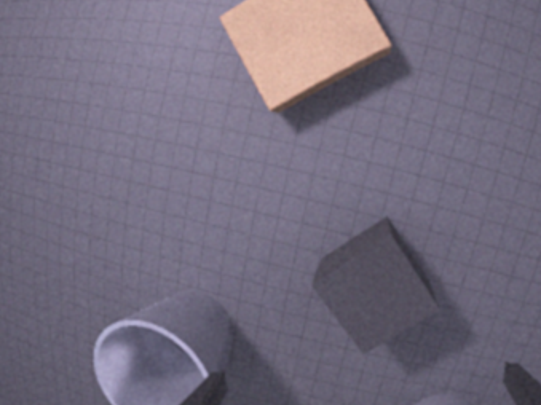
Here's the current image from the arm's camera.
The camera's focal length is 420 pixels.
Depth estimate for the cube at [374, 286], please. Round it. Measured from the camera, the cube at [374, 286] is 21 cm away.
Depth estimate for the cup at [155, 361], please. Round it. Measured from the camera, the cup at [155, 361] is 28 cm away.
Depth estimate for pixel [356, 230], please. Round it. Measured from the camera, pixel [356, 230] is 26 cm away.
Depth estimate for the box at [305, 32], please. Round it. Measured from the camera, the box at [305, 32] is 22 cm away.
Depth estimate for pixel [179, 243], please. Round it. Measured from the camera, pixel [179, 243] is 29 cm away.
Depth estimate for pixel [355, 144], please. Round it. Measured from the camera, pixel [355, 144] is 25 cm away.
